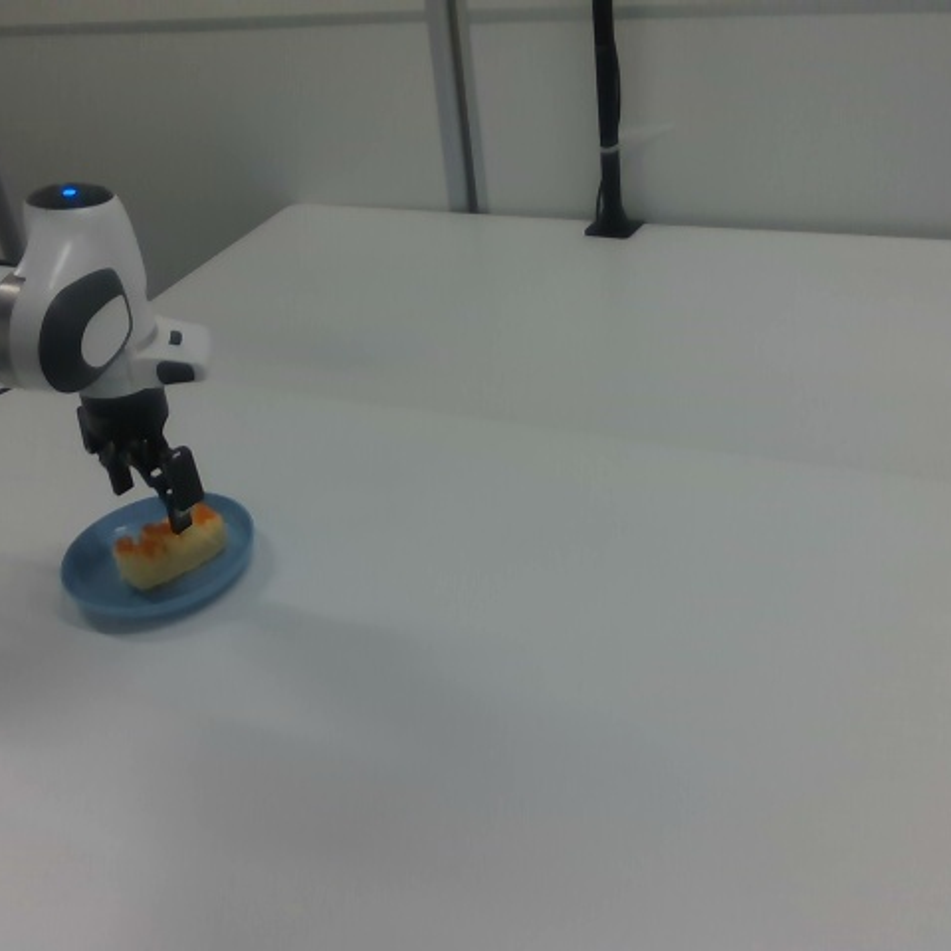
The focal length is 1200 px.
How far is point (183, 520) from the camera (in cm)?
116.7
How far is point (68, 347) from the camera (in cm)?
93.4
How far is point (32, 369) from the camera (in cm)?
93.4
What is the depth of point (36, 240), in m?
0.956
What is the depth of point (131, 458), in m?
1.133
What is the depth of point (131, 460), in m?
1.135
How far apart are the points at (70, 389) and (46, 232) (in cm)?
12.5
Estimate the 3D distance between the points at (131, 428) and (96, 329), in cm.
16.4
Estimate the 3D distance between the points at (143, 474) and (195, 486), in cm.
5.1
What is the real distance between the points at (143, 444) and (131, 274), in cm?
17.6
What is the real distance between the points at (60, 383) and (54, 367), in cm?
1.8
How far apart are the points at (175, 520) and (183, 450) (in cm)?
8.7
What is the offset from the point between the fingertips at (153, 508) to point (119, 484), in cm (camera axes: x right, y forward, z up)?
-3.7, 1.2, 2.4
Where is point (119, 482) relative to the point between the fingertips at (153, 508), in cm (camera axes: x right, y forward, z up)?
-3.7, 1.0, 2.6
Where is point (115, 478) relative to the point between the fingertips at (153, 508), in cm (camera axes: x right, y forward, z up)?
-3.9, 0.4, 3.0
